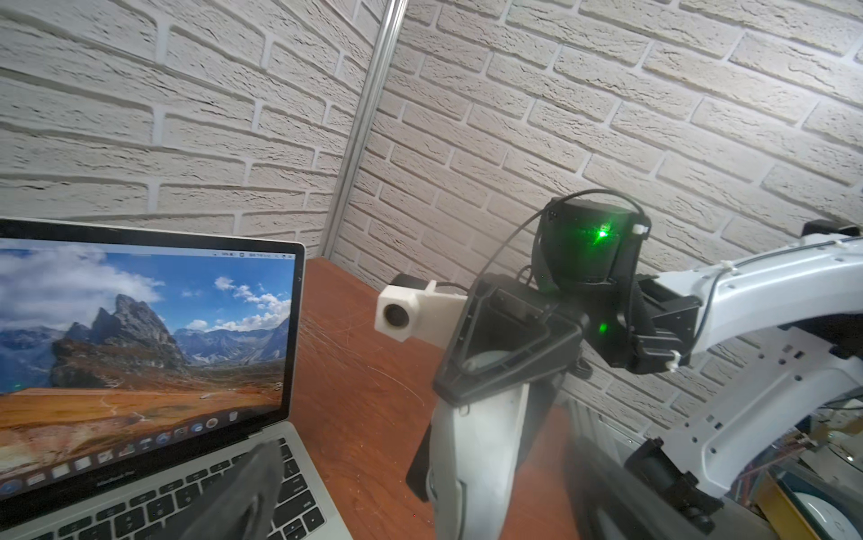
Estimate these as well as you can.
Query: Would you say the laptop near (x=139, y=328) is left or right of the gripper?
Result: left
Query: How much does the wrist need to advance for the fingertips to be even with the laptop near (x=139, y=328), in millimeters? Just the number.
Result: 147
